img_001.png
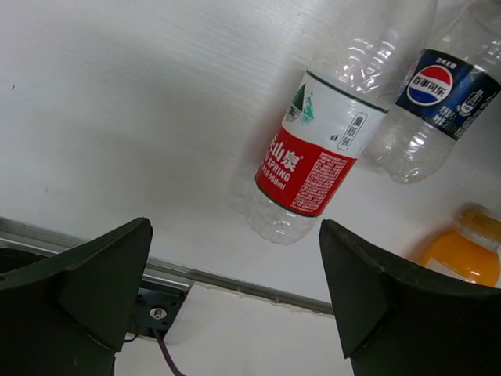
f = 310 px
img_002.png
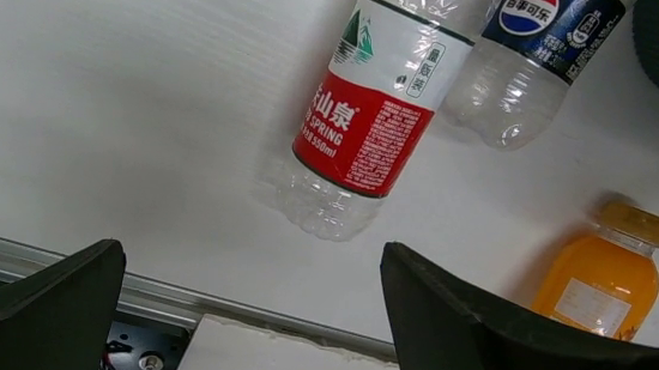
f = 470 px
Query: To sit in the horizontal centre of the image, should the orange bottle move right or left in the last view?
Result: left
